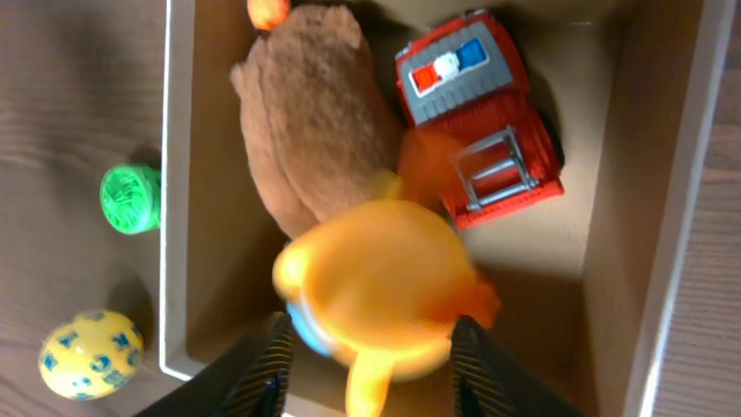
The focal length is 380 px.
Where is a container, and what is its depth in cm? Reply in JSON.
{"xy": [580, 256], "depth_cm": 19.7}
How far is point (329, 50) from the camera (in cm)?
15.7
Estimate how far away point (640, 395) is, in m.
0.110
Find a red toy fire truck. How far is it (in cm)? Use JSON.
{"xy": [464, 82], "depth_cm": 14.1}
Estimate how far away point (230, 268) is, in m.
0.200
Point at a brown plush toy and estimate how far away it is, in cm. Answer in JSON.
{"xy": [322, 127], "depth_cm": 14.6}
